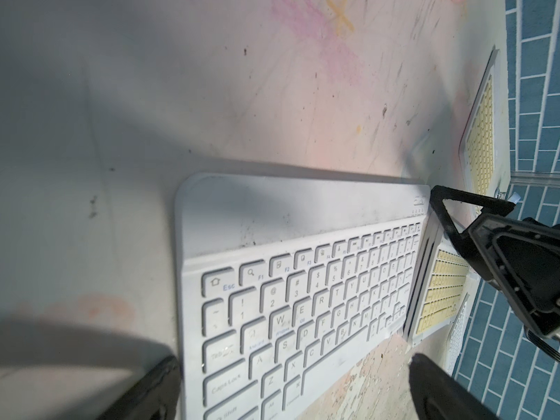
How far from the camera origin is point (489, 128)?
14.19 inches

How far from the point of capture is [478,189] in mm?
402

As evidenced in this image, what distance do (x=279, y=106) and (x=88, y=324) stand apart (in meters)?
0.101

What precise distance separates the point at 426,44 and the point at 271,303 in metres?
0.211

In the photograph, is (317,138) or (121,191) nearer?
(121,191)

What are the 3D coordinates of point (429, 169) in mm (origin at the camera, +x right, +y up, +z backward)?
(155, 38, -234)

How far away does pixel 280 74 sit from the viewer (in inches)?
4.07

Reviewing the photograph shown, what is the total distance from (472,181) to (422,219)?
0.204 meters

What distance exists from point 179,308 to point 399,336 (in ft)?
0.935

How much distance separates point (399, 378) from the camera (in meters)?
0.314

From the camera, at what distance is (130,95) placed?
7.3 cm

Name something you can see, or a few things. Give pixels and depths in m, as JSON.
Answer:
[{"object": "white keypad", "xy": [293, 291], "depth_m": 0.130}, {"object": "table", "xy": [257, 91], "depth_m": 0.098}]

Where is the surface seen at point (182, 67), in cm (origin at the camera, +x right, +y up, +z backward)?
(-3.1, 4.3, -8.0)

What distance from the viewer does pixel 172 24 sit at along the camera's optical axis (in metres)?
0.077

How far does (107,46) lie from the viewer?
0.225 ft

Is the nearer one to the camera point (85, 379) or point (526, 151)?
point (85, 379)

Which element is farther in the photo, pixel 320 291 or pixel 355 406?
pixel 355 406

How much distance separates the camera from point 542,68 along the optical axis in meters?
0.407
